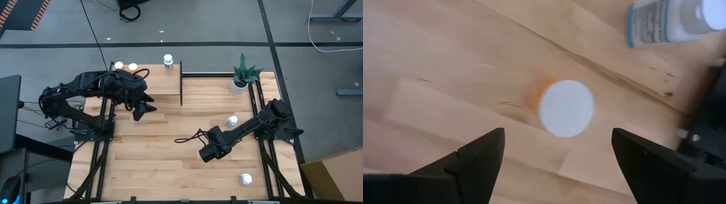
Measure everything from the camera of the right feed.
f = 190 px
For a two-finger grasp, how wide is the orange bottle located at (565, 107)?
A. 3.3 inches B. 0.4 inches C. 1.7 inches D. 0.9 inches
C
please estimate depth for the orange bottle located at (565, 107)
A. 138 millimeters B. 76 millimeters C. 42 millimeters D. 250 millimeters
A
